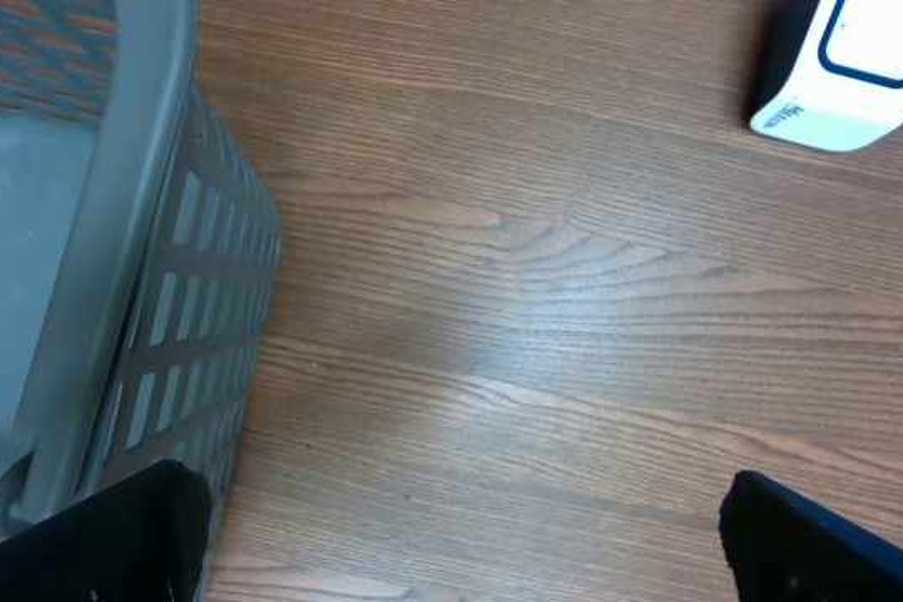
sideways move to the grey plastic basket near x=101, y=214:
7.6 centimetres to the left
Image vertical correction to aim the fingers at the grey plastic basket:
up
the grey plastic basket forward distance from tips along the approach axis:
4.1 centimetres
